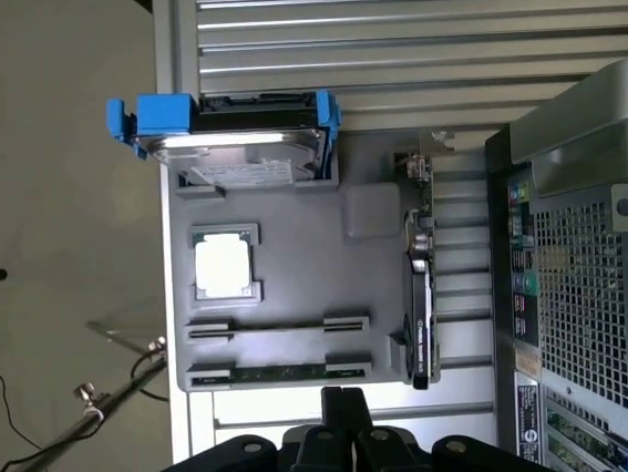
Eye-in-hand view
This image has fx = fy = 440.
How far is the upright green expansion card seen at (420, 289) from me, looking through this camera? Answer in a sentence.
Along the camera's viewing axis, the upright green expansion card seen at (420, 289) is 28.8cm out.
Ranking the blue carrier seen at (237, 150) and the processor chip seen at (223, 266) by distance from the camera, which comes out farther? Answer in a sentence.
Between the blue carrier seen at (237, 150) and the processor chip seen at (223, 266), the one lying at greater depth is the processor chip.
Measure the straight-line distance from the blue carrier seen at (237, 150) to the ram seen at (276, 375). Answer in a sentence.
Measured point to point, the blue carrier seen at (237, 150) and the ram seen at (276, 375) are 19.4cm apart.
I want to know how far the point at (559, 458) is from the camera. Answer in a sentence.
The image puts the point at (559, 458) at a depth of 32.1cm.
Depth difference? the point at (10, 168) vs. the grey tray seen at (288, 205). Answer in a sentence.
The distance from the camera to the point at (10, 168) exceeds that to the grey tray seen at (288, 205) by 86.9cm.
